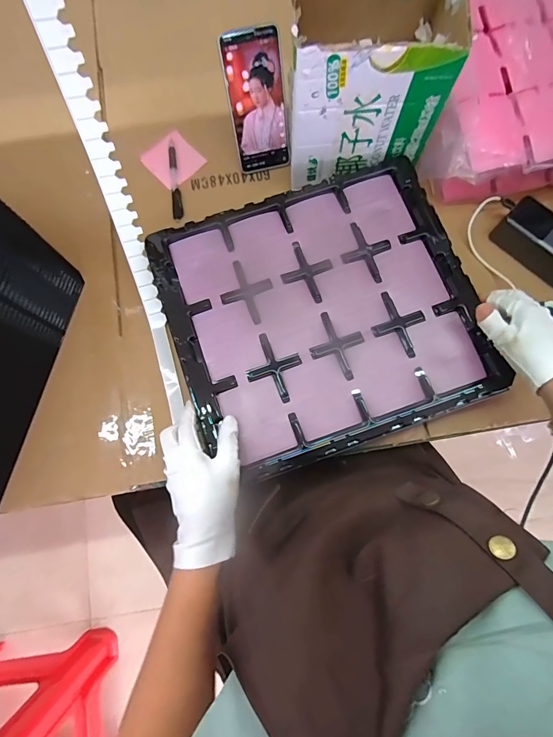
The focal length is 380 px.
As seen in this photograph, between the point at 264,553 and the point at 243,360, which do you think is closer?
the point at 264,553

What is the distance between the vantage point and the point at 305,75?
40.0cm

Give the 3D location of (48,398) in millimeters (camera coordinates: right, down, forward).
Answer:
(-315, 41, 522)

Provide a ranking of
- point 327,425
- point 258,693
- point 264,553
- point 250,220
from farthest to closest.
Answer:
point 250,220
point 327,425
point 264,553
point 258,693

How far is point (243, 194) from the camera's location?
58.4cm

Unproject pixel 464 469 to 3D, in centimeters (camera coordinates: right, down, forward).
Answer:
(48.4, 26.2, 97.5)

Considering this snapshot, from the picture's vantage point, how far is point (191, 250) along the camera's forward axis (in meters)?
0.497

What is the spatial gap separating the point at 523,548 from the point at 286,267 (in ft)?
1.239

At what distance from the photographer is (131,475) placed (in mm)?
501

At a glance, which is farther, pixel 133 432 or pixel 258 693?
pixel 133 432

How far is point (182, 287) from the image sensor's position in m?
0.488

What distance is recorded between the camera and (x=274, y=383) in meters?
0.459

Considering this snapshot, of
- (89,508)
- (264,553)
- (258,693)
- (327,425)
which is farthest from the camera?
(89,508)

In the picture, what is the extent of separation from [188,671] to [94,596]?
102.5 centimetres

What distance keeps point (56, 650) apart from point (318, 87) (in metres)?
1.473

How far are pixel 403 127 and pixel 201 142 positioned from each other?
30.6 centimetres

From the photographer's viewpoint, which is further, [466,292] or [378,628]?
[466,292]

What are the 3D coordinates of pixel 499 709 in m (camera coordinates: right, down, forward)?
(0.116, 0.177, 0.196)

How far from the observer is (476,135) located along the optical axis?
0.475m

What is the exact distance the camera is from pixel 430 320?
0.470m

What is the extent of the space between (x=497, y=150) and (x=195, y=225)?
393 mm

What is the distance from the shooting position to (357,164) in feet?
1.744

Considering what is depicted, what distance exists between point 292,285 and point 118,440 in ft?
1.014
